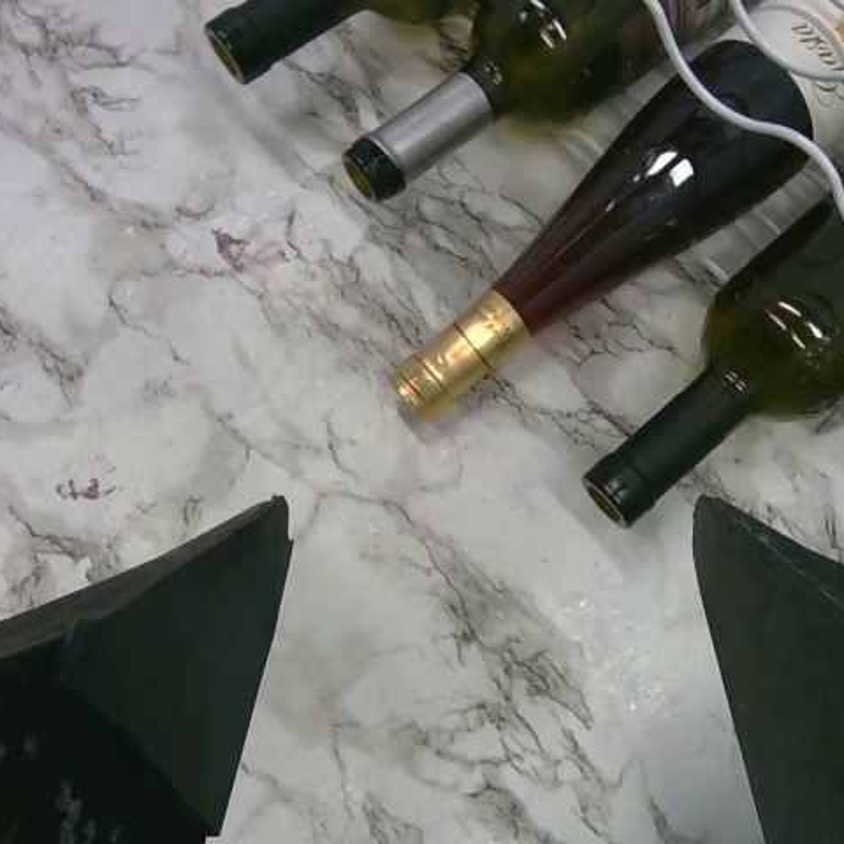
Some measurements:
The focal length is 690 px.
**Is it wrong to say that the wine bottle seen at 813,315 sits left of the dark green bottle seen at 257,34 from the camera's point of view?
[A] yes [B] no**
[A]

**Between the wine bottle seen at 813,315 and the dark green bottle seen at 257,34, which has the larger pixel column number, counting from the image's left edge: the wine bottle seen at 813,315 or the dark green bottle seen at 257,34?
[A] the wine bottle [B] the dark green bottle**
[A]

